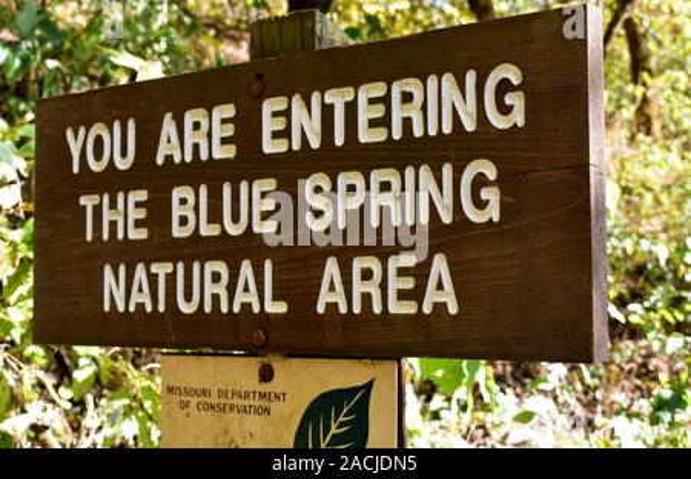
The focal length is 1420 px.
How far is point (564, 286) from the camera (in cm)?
149.1
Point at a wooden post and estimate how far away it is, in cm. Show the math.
Pixel: (294, 34)
Edges: (251, 39), (343, 31)
Apparent size = sqrt((343 - 251)^2 + (39 - 31)^2) = 92 px
True size: about 11.5 cm
Distance from the camera = focal length * true size / apparent size = 1420 * 11.5 / 92 = 177.5 cm
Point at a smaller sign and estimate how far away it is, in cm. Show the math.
Pixel: (278, 401)
Edges: (162, 398), (395, 404)
Apparent size = sqrt((395 - 162)^2 + (404 - 398)^2) = 233 px
True size: about 27.9 cm
Distance from the camera = focal length * true size / apparent size = 1420 * 27.9 / 233 = 170.0 cm
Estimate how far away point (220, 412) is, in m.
1.743
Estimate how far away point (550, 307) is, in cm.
149.7
